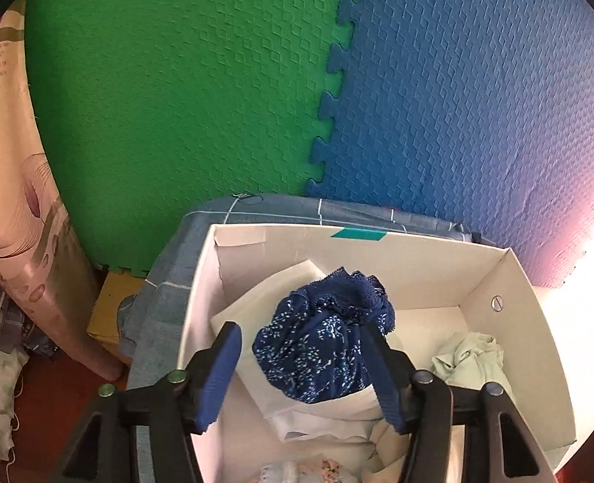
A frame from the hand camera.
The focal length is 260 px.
The point at (253, 248) appears at a camera distance of 18.6cm.
Of the point at (198, 377) and the point at (152, 152), the one with the larger depth is the point at (152, 152).
Looking through the camera, the point at (450, 296) is about 26.0cm away.
